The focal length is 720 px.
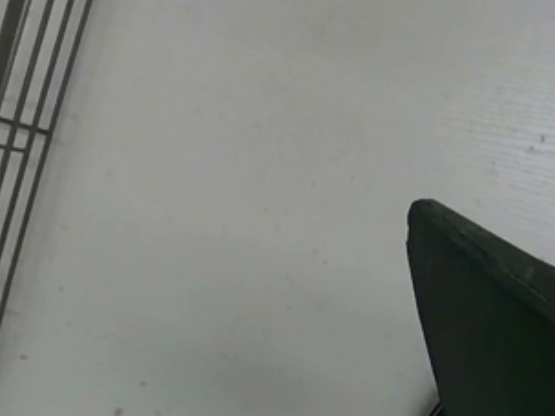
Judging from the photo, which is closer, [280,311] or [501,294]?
[501,294]

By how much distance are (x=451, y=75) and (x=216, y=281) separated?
0.166 meters

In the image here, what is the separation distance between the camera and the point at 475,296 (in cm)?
11.2

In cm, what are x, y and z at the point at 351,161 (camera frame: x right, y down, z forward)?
(3.8, -2.5, 38.3)

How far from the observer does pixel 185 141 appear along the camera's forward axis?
1.343 feet

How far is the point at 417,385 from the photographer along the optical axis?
1.216 feet

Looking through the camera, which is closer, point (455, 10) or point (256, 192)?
point (455, 10)

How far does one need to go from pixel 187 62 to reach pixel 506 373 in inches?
13.26

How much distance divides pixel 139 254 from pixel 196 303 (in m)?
0.044

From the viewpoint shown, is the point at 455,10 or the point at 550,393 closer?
the point at 550,393

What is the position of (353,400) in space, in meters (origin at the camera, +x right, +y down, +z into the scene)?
(0.037, 0.096, 0.379)

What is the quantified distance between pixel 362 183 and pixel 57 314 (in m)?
0.196

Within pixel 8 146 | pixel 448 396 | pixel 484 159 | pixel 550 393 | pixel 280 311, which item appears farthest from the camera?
pixel 8 146

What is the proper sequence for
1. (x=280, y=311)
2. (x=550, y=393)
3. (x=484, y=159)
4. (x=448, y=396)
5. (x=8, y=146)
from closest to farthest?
1. (x=550, y=393)
2. (x=448, y=396)
3. (x=484, y=159)
4. (x=280, y=311)
5. (x=8, y=146)

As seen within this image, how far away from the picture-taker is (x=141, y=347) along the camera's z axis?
412 mm

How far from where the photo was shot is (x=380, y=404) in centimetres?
37.5

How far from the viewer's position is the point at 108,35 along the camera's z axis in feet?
1.397

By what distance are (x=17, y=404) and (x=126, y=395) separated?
7.4cm

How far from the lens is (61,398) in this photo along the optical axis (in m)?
0.425

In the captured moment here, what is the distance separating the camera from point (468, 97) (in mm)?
368

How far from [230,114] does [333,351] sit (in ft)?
0.453

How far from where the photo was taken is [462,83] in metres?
0.369

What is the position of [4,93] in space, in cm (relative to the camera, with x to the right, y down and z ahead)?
(-17.4, -7.2, 44.3)
